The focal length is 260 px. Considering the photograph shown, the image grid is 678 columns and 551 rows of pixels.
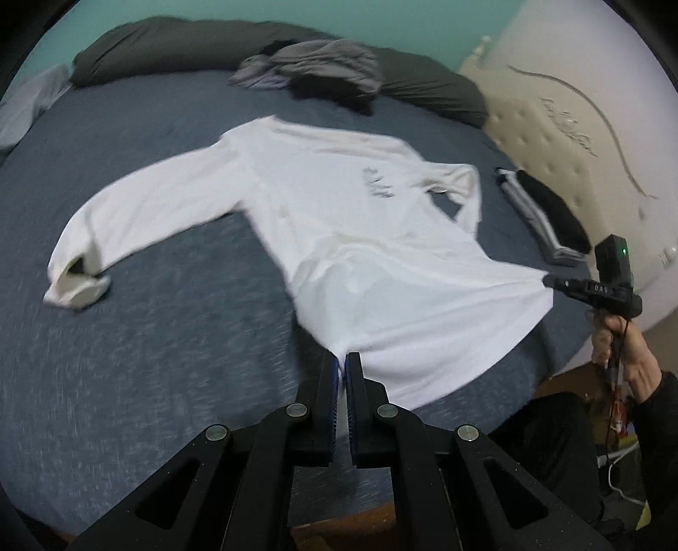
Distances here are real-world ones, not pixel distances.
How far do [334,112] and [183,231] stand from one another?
1.873 ft

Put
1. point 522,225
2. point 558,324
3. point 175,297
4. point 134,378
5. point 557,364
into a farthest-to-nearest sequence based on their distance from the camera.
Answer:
1. point 522,225
2. point 558,324
3. point 557,364
4. point 175,297
5. point 134,378

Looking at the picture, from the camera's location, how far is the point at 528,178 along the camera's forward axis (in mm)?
661

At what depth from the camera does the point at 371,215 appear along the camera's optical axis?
43.0 cm

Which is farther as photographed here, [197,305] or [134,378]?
[197,305]

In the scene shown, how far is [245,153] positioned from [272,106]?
279 millimetres

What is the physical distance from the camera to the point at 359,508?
8.07 inches

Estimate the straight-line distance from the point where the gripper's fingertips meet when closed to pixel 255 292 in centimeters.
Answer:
19.8

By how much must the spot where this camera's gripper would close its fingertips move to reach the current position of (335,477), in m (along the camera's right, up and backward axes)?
(-0.005, -0.158, -0.088)

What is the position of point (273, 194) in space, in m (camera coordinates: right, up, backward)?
(-0.099, 0.140, -0.362)

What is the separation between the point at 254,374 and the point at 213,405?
0.056 metres

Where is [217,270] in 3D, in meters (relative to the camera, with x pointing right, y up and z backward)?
(-0.148, 0.023, -0.291)

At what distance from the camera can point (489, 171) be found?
31.90 inches

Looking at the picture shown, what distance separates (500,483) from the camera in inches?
1.76

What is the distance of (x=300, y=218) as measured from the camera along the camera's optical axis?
363mm

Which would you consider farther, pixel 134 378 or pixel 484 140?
pixel 484 140

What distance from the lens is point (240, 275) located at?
0.300 meters

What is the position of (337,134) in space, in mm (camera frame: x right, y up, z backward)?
(-6, 341, -509)

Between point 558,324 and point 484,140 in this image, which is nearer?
point 558,324

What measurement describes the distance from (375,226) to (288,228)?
0.149 meters

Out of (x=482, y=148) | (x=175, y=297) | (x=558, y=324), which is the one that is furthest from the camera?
(x=482, y=148)

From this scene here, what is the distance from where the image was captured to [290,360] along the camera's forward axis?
274 millimetres

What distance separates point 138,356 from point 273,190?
293 mm

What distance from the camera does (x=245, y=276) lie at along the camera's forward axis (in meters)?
0.302

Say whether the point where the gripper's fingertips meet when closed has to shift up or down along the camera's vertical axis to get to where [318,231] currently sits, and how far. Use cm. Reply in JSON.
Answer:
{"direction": "up", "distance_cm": 11.6}

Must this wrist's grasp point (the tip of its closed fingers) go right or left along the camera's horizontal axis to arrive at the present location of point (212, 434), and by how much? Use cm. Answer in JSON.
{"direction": "left", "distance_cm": 3.7}

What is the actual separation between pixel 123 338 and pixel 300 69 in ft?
2.644
